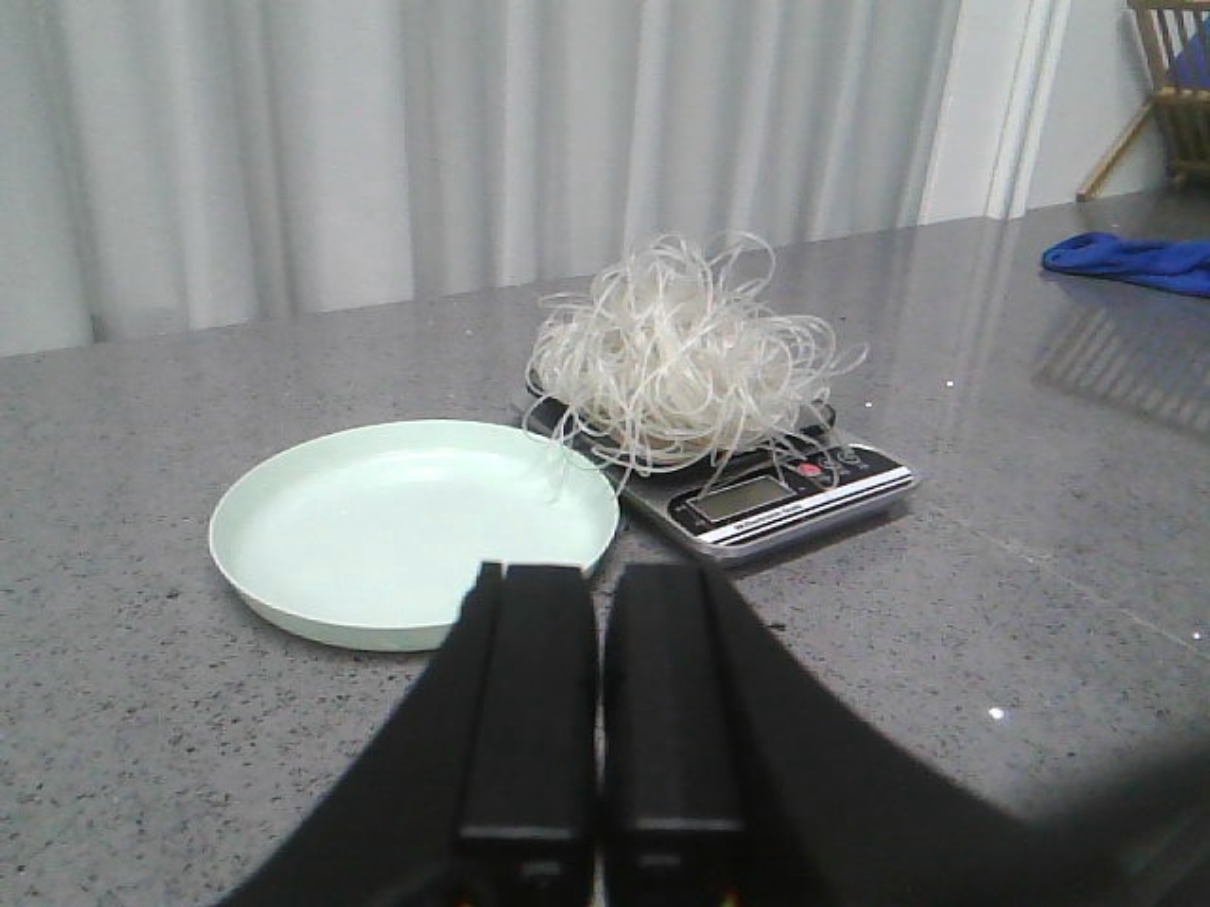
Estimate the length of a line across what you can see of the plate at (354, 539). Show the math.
True span ≈ 17.8 cm
Opposite edges: (210, 550), (617, 521)
Span in the image = √((617 - 210)² + (550 - 521)²) = 408 px
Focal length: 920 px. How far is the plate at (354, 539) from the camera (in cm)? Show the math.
Distance = focal length · true span / span in the image = 920 · 17.8 / 408 = 40.1 cm
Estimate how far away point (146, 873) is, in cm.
27.6
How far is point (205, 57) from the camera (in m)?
0.647
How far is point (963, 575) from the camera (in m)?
0.438
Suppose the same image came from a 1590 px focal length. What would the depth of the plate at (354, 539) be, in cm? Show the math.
Distance = focal length · true span / span in the image = 1590 · 17.8 / 408 = 69.4 cm
